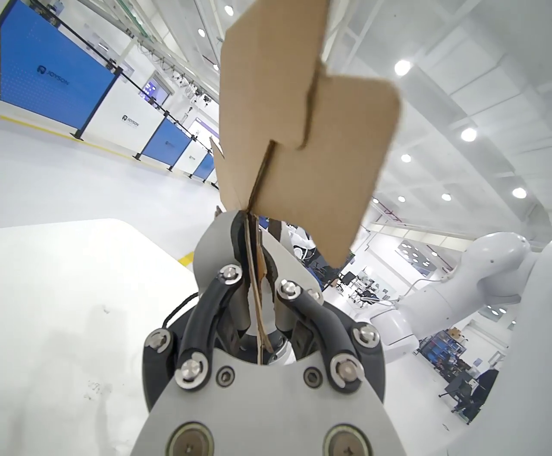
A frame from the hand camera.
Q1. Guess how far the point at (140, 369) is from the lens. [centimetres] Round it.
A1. 30 centimetres.

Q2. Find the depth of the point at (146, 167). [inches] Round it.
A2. 150 inches.

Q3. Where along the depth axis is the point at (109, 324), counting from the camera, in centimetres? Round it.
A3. 33 centimetres.

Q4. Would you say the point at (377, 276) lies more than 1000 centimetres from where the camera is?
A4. Nope.

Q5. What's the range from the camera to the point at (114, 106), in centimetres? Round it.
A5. 279 centimetres.

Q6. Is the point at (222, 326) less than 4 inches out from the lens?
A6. Yep.

